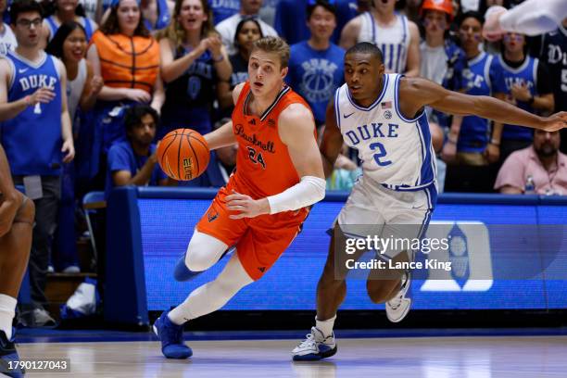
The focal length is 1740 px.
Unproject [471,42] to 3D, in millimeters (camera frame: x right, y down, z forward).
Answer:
(1990, -1558, 18467)

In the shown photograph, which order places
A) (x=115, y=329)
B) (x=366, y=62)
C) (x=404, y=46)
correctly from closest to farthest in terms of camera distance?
(x=366, y=62) → (x=115, y=329) → (x=404, y=46)

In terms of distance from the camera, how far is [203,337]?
45.2 feet

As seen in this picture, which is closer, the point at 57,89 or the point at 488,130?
the point at 57,89

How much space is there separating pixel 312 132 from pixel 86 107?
599 centimetres

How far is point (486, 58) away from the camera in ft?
60.9

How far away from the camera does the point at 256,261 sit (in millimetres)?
10960

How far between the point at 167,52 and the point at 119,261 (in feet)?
9.99

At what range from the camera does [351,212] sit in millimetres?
11608

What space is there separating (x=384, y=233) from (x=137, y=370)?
249 centimetres

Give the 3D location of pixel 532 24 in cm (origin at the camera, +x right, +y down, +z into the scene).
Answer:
(130, -86, 909)

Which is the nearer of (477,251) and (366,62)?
(366,62)

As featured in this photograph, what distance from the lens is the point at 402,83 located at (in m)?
11.2

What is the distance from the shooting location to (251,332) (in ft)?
47.8

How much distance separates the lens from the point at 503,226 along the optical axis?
15.5m

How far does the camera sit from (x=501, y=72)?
1853 centimetres

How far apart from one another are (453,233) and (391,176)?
3.67m

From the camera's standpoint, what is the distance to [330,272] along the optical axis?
1140 cm

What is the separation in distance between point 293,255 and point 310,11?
3463mm

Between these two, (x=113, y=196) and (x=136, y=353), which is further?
(x=113, y=196)

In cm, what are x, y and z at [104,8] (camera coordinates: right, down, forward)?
(-182, -183, 1766)

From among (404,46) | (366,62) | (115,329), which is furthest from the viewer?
(404,46)

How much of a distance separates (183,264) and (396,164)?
1.55 m
